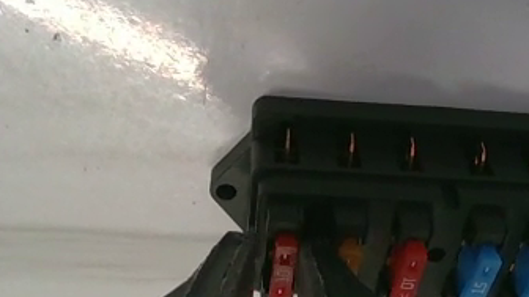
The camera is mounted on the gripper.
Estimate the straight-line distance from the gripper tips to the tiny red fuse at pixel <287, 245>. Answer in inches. 0.4 inches
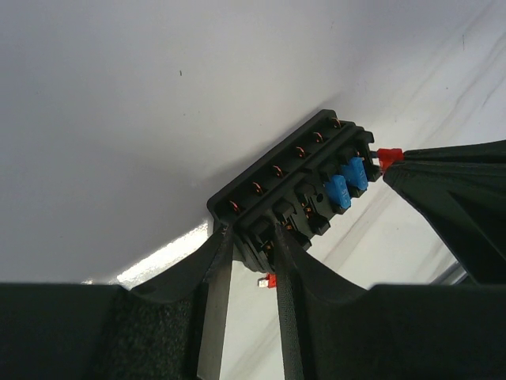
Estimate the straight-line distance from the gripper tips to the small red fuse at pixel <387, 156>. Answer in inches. 3.5 inches
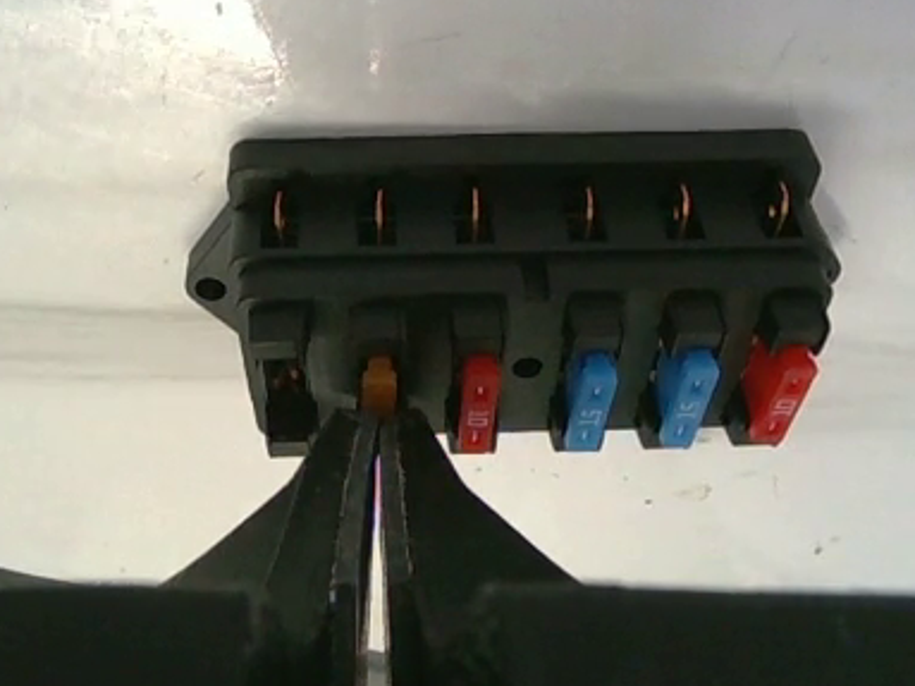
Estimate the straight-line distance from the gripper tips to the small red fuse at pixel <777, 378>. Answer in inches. 2.5 inches
